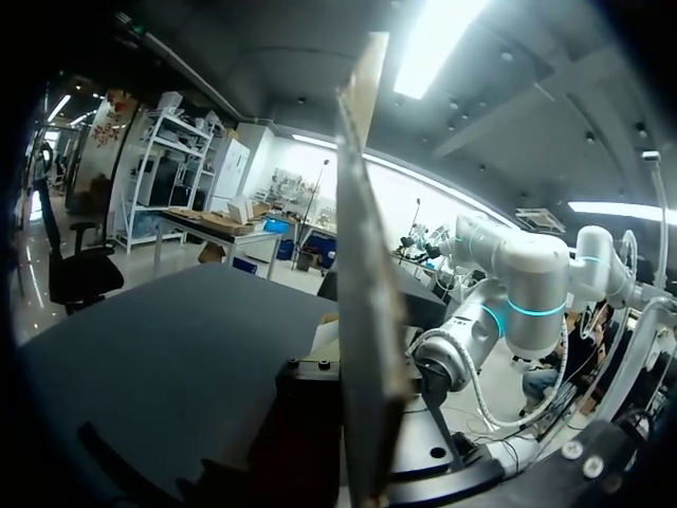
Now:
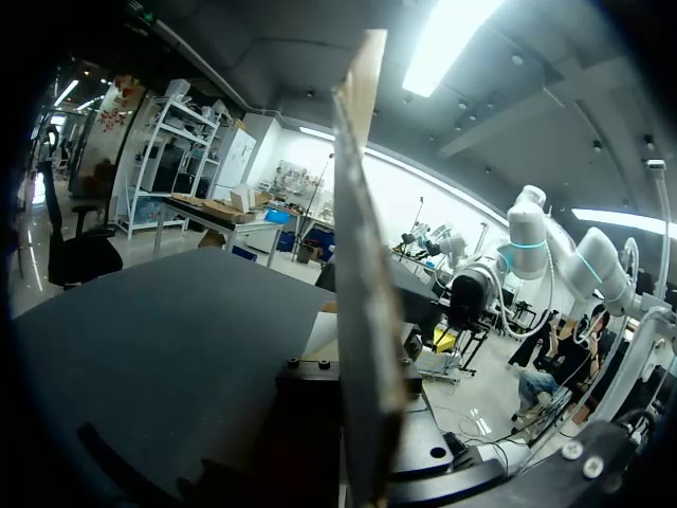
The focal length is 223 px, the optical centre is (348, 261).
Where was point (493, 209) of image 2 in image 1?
[489, 206]
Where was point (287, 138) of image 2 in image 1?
[280, 146]
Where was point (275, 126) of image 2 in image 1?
[268, 135]
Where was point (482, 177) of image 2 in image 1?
[477, 175]
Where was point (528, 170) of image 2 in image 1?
[523, 166]
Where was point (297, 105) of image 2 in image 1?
[289, 112]
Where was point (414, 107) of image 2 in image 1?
[406, 109]
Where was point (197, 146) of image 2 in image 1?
[192, 158]
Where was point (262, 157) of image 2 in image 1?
[257, 166]
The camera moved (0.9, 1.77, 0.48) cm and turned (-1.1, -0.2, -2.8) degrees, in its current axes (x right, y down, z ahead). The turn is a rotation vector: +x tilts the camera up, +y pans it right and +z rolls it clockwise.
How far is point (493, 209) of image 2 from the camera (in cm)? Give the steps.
Match in image 1: (489, 206)
Lens distortion: too large to triangulate
Depth ~ 455.9 cm
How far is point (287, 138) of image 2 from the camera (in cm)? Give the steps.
Match in image 1: (280, 146)
Lens distortion: too large to triangulate
Depth ~ 440.5 cm
